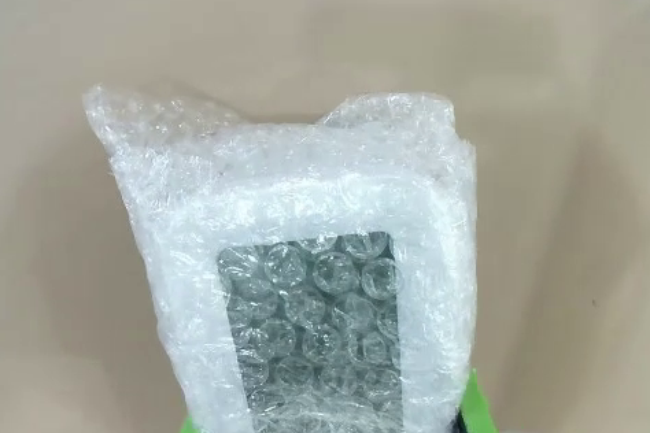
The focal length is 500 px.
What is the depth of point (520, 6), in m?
0.137
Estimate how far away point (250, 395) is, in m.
0.114
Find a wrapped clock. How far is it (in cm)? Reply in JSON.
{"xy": [303, 351], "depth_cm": 11.0}
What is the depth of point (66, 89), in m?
0.149
